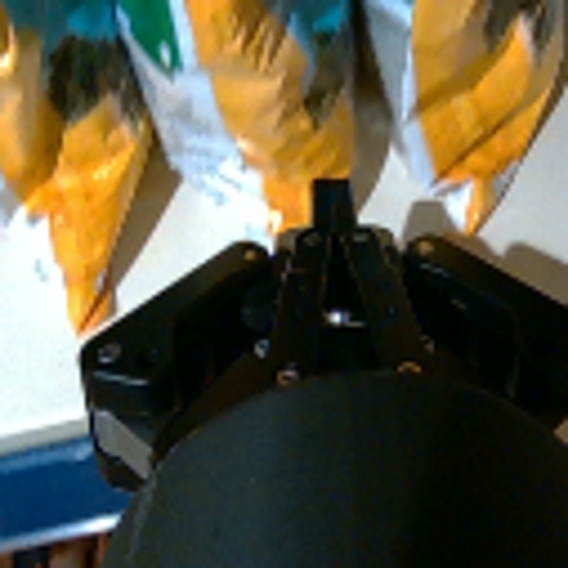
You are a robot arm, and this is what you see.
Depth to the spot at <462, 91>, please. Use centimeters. 23.5 centimeters.
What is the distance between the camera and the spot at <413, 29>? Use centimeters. 21.4 centimeters.
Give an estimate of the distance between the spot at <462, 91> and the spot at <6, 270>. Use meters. 0.208 meters.
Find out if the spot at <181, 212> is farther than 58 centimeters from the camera Nope.
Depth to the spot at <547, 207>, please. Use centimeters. 25.7 centimeters.
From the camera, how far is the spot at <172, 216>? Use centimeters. 28.1 centimeters.
